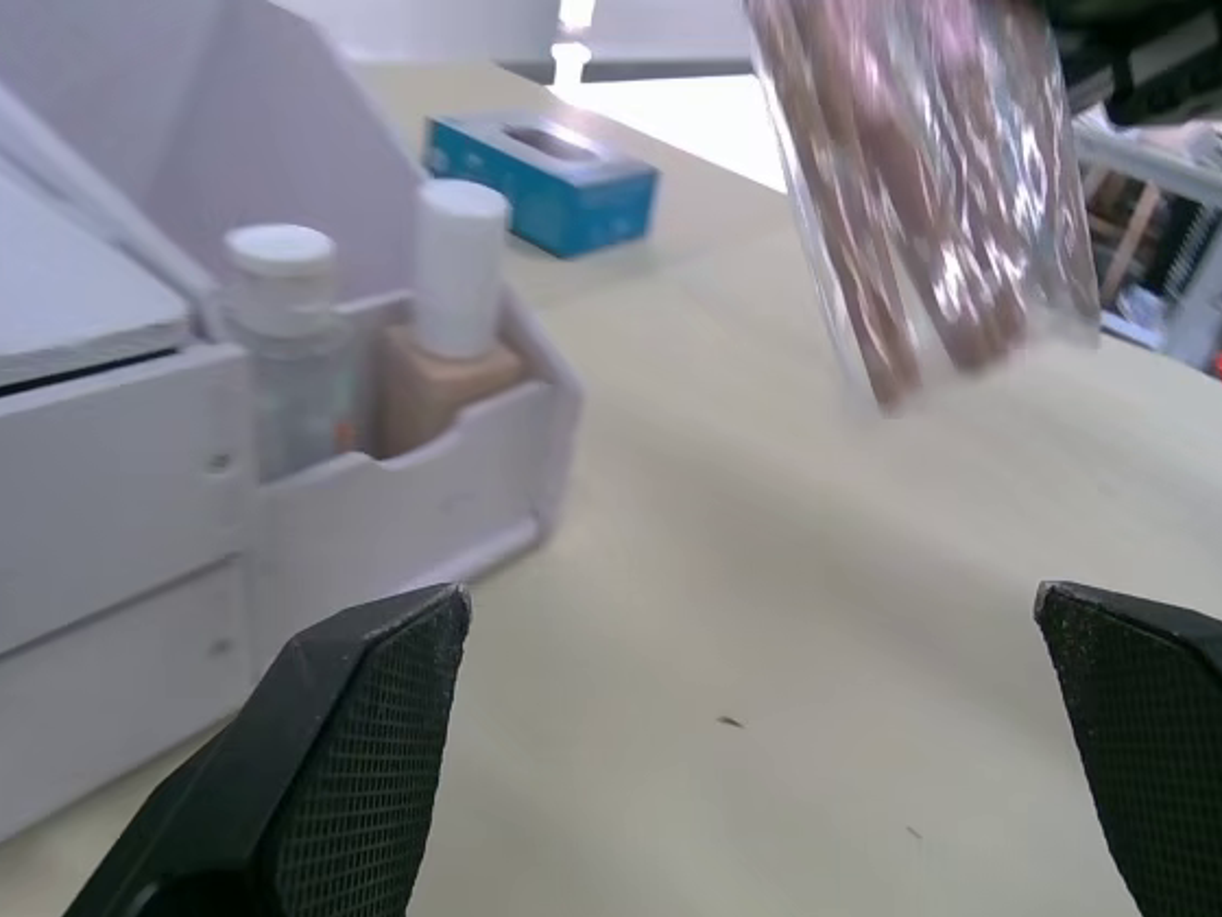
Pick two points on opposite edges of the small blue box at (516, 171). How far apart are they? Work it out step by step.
Real size ≈ 14.2 cm
Opposite edges: (429, 132), (646, 230)
Size in the image = sqrt((646 - 429)^2 + (230 - 132)^2) = 238 px
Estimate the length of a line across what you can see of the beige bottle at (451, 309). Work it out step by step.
Real size ≈ 6.8 cm
Opposite edges: (451, 180), (451, 422)
Size in the image = 422 - 180 = 242 px
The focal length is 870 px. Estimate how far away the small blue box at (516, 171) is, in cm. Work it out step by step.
Depth = focal length * real size / size in the image = 870 * 14.2 / 238 = 51.9 cm
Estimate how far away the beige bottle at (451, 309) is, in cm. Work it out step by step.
Depth = focal length * real size / size in the image = 870 * 6.8 / 242 = 24.4 cm
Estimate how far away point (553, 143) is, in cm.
53.2
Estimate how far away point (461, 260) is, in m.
0.237
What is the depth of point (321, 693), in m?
0.068
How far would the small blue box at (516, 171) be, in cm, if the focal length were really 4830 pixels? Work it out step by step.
Depth = focal length * real size / size in the image = 4830 * 14.2 / 238 = 288.2 cm
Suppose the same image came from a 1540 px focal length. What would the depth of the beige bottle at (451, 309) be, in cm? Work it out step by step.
Depth = focal length * real size / size in the image = 1540 * 6.8 / 242 = 43.3 cm
